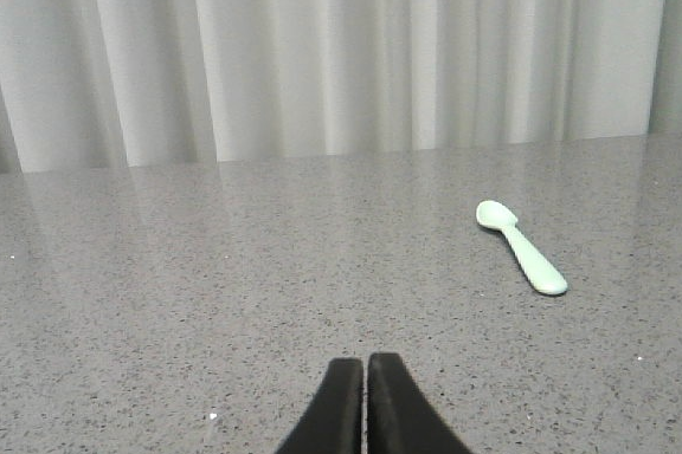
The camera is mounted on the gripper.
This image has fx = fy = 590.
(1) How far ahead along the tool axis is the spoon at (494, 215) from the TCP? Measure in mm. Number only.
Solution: 377
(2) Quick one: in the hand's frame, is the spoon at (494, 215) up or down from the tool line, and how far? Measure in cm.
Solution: down by 8.8
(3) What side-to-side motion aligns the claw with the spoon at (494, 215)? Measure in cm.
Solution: right by 12.2
